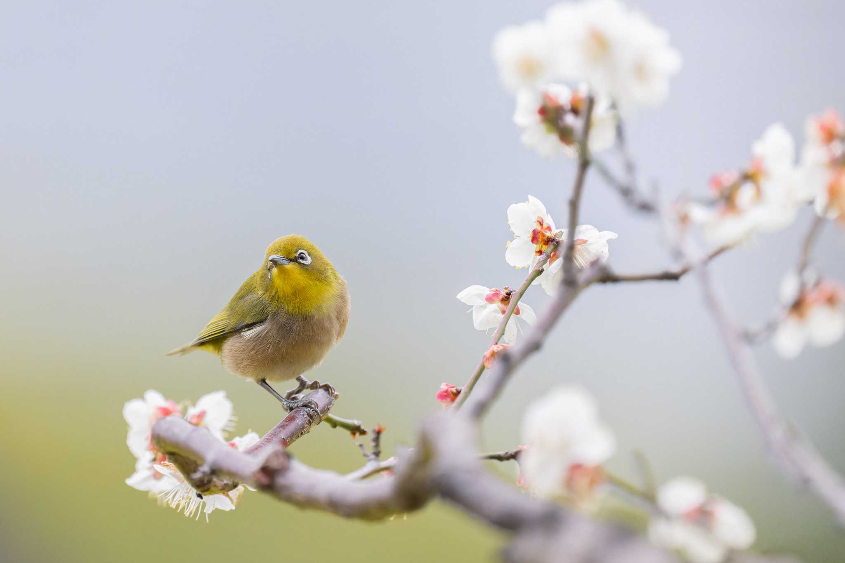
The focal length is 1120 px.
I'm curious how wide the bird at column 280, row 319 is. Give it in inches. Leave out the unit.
2.2
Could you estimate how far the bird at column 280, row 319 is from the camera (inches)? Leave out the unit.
17.1
